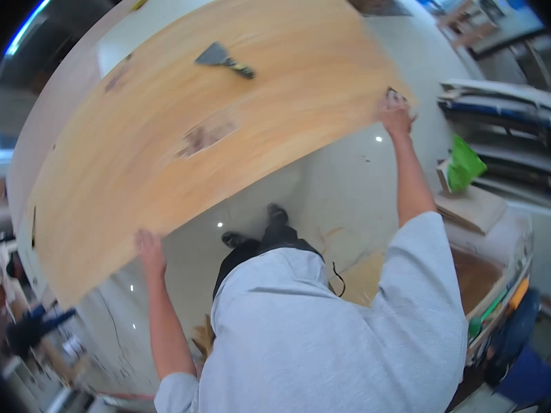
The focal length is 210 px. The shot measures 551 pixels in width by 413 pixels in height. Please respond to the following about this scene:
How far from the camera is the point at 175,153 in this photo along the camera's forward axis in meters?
0.54

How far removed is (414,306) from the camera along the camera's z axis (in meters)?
0.18

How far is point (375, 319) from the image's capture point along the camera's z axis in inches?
7.96

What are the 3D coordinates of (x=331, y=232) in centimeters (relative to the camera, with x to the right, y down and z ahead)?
(37.1, 17.1, 137.0)

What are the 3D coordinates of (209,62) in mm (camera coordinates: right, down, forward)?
(-195, -421, 487)

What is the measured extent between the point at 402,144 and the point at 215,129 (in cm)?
46.7

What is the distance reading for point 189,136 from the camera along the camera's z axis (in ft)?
1.73

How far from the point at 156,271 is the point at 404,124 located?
71.8cm

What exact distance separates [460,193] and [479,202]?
15.5cm

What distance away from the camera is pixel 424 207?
1.052 feet

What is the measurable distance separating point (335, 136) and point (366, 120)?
4.40 inches

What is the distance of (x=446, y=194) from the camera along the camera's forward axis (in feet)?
3.51

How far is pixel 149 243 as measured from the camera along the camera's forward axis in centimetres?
52.6

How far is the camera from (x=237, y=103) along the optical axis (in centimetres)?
50.9

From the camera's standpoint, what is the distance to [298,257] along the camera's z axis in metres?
0.51

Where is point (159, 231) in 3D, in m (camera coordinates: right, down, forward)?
(-0.334, 0.067, 0.538)
